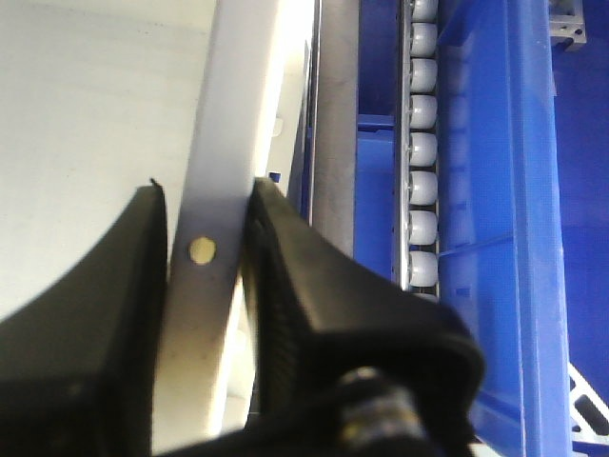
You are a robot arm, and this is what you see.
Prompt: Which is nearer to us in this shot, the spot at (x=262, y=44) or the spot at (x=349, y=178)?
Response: the spot at (x=262, y=44)

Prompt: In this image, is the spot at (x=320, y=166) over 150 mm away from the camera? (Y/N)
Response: Y

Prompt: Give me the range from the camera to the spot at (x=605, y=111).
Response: 409 mm

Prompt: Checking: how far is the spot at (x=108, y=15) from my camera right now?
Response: 323 mm

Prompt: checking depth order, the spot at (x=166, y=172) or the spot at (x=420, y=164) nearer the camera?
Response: the spot at (x=166, y=172)

